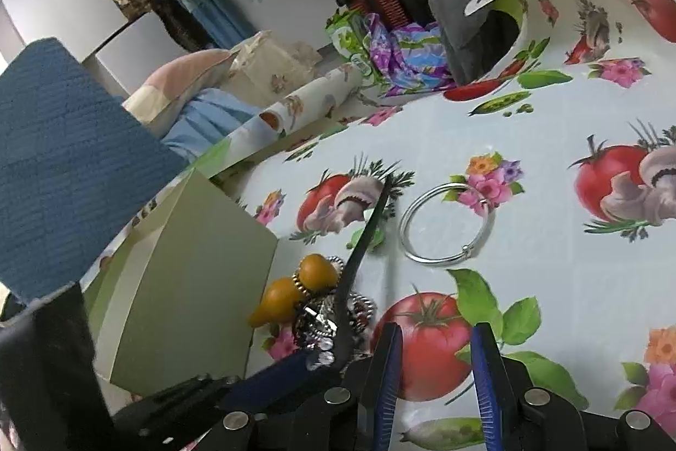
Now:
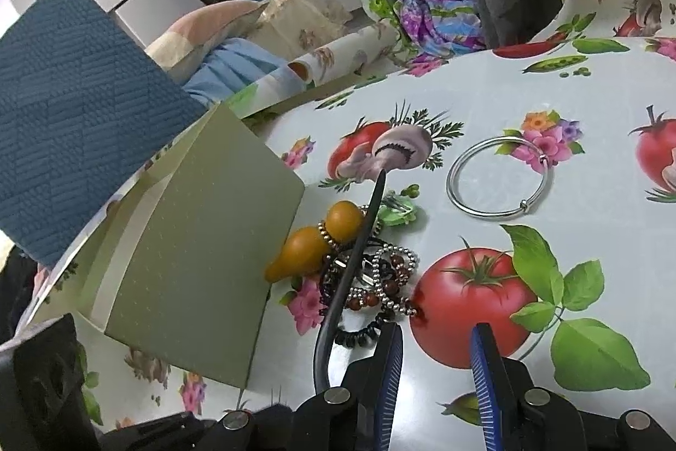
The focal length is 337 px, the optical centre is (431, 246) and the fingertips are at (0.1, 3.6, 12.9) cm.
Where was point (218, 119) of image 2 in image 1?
[194, 182]
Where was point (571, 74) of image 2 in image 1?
[514, 113]
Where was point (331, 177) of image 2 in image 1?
[299, 230]
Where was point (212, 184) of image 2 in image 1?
[193, 246]
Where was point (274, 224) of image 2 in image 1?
[252, 276]
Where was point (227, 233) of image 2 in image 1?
[210, 289]
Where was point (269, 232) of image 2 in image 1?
[248, 285]
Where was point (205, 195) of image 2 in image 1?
[188, 256]
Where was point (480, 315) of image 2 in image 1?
[430, 353]
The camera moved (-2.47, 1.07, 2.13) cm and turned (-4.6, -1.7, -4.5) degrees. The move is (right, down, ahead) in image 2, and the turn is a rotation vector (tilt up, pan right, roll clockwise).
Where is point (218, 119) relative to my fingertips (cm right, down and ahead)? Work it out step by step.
Match in image 1: (194, 182)
Lens distortion: too large to triangulate
Depth: about 19.1 cm
Right of the camera: about -15.1 cm
Down from the camera: about -8.9 cm
From the fingertips = (right, down, depth) - fingertips = (-15.1, -8.9, 19.1) - (0.1, 3.6, 12.9) = (-15.2, -12.5, 6.2) cm
If I closed now, would that point be between the fingertips? no
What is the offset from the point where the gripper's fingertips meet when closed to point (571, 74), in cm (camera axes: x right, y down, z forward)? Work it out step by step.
Match in image 1: (514, 113)
Lens distortion: too large to triangulate
Depth: about 22.1 cm
Right of the camera: about 10.8 cm
Down from the camera: about -13.3 cm
From the fingertips = (right, down, depth) - fingertips = (10.8, -13.3, 22.1) - (0.1, 3.6, 12.9) = (10.7, -16.9, 9.2) cm
If I closed now, would that point be between the fingertips? no
